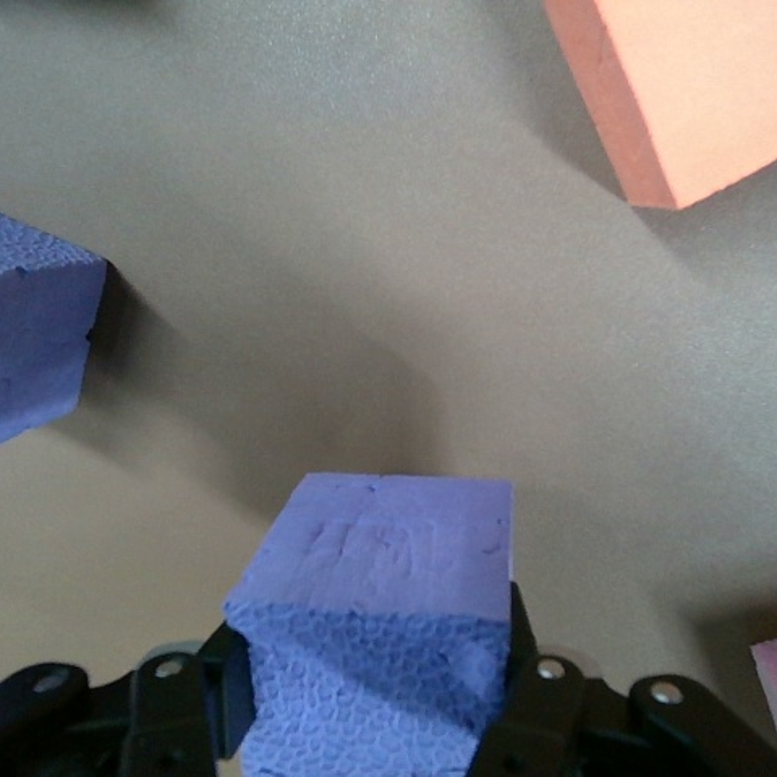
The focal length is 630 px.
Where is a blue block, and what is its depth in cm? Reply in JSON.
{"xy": [371, 599], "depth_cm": 12.7}
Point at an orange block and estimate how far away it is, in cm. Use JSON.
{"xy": [701, 89], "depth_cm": 12.6}
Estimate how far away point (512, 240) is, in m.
0.20
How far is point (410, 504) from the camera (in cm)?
16.4
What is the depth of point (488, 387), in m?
0.21
